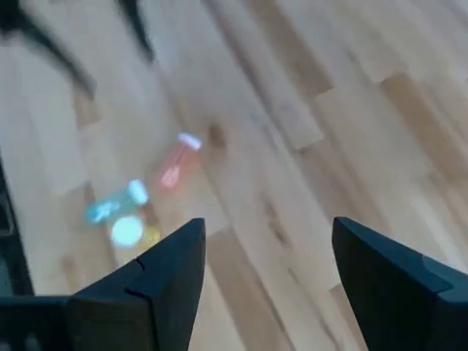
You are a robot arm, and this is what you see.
**Question:** Should the hand be moved left or right to match up with the white cap at (128, 228)?
**Answer:** Left

**Question:** By how much should the gripper move forward to bring its tips level with the white cap at (128, 228)?
**Answer:** 8.2 inches

